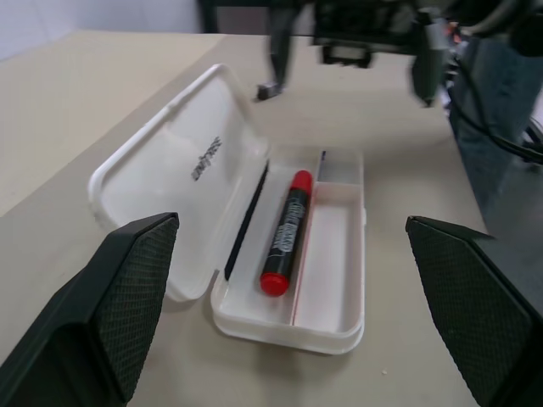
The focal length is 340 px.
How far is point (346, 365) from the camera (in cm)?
18.0
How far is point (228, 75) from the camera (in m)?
0.29
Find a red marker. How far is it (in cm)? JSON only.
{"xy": [274, 277], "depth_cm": 20.2}
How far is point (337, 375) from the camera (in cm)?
17.6
